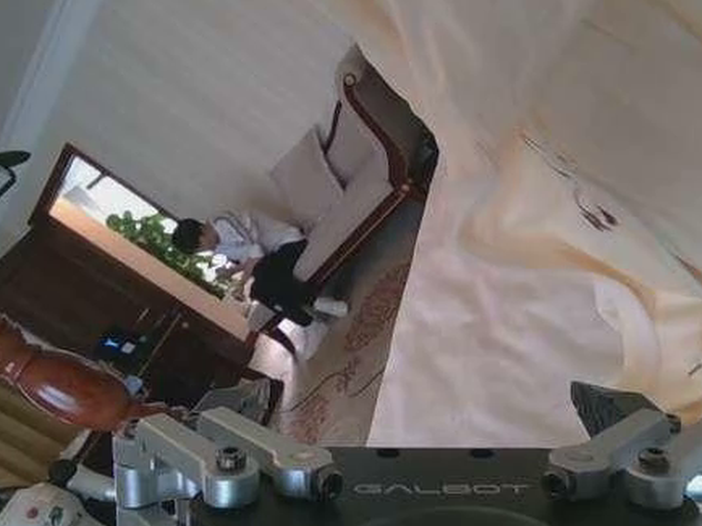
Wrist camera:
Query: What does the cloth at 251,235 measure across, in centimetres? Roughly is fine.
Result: 27 cm
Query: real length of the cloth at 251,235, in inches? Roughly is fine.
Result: 21 in
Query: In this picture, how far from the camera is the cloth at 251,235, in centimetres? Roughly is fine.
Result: 379 cm
